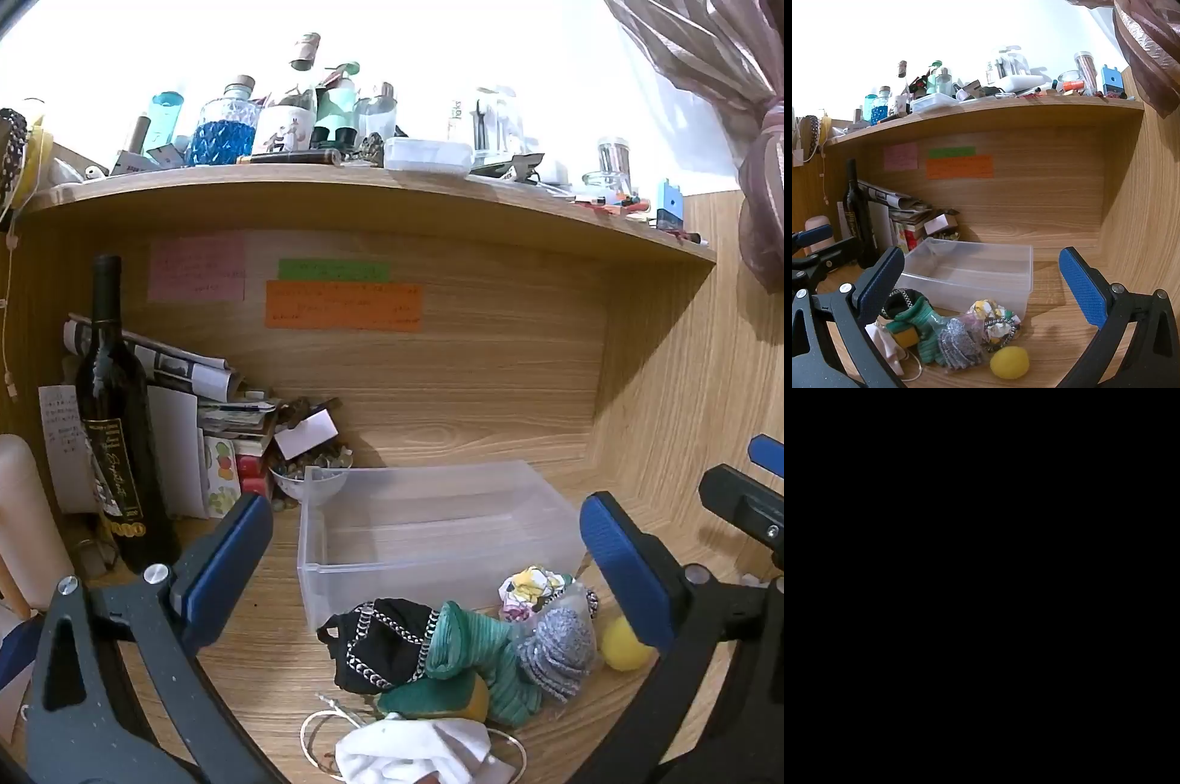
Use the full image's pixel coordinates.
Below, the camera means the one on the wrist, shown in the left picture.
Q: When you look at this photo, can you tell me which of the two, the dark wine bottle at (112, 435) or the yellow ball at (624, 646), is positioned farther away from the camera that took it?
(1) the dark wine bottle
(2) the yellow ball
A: (1)
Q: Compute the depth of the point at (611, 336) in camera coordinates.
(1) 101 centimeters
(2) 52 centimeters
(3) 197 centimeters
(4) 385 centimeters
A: (2)
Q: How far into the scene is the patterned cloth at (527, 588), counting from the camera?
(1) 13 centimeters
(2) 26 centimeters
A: (2)
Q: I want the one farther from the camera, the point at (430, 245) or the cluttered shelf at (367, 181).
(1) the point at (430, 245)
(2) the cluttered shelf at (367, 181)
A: (1)
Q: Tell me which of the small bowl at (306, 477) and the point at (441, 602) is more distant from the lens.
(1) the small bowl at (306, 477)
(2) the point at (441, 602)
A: (1)
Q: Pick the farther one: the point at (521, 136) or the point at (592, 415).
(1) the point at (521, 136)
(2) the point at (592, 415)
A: (2)
